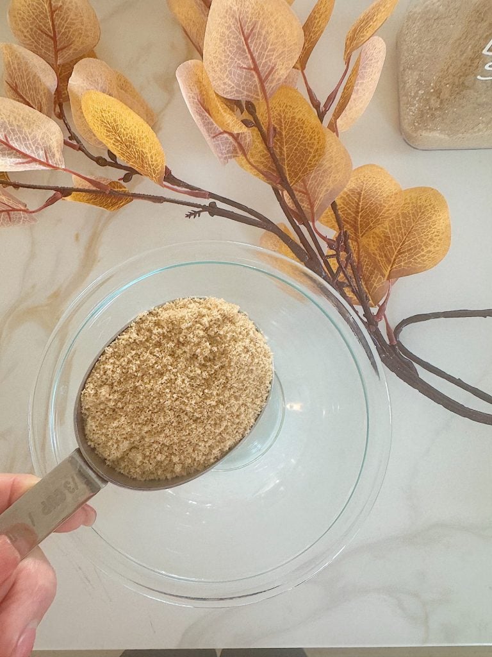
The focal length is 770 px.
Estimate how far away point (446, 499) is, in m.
0.382
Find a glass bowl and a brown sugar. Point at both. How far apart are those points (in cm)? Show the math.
Glass bowl: at (268, 468), depth: about 38.6 cm
Brown sugar: at (177, 388), depth: about 31.8 cm
Offset in the image plane: about 6.0 cm
Depth offset = 38.6 - 31.8 = 6.8 cm
Straight-line distance = sqrt(offset in the image plane^2 + depth offset^2) = sqrt(6.0^2 + 6.8^2) = 9.1 cm
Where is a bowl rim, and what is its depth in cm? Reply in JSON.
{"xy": [286, 279], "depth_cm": 35.8}
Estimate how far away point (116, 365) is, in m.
0.325
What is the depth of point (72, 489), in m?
0.321
